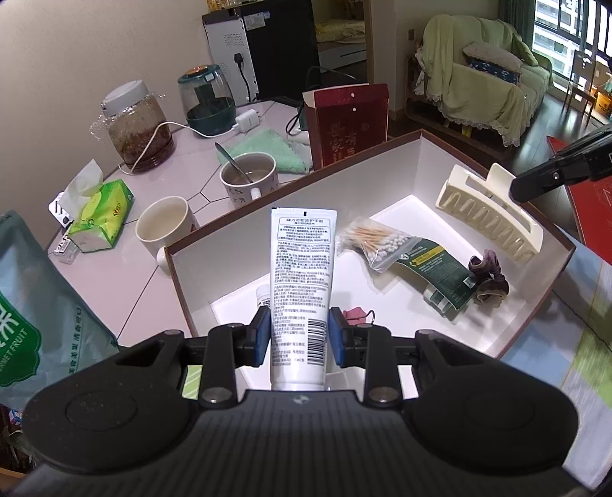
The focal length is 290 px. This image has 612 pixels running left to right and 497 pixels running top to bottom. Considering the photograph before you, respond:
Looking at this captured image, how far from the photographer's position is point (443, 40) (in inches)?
52.06

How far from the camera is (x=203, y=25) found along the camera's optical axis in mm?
785

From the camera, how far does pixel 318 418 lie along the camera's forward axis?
5.2 cm

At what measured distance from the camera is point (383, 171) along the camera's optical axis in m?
0.331

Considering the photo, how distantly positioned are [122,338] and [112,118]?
1.412ft

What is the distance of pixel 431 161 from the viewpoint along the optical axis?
0.334 meters

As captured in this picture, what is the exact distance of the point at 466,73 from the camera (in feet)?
4.344

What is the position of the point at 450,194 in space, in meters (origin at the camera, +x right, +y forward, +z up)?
(0.103, 0.176, 0.034)

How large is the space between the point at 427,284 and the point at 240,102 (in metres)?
0.914

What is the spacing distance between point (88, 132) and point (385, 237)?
1.005 metres

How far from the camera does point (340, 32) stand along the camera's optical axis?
2.604m

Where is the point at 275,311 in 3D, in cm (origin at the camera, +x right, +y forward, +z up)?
(-1.4, 15.0, -3.6)

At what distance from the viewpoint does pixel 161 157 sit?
570 millimetres

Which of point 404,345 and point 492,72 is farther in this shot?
point 492,72

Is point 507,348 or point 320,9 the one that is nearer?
point 507,348

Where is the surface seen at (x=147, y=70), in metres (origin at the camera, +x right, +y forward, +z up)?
(-0.546, 0.764, 0.617)

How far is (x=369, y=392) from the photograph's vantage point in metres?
0.061

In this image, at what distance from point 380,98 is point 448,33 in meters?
1.727

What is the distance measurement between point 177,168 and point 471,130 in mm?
1975

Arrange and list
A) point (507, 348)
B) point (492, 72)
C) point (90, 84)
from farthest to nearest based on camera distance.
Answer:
point (492, 72) > point (90, 84) > point (507, 348)

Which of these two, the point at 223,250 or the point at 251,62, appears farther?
the point at 251,62

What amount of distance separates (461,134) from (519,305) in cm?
190.4

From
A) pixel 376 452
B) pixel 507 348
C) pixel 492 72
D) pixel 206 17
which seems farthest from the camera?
pixel 492 72
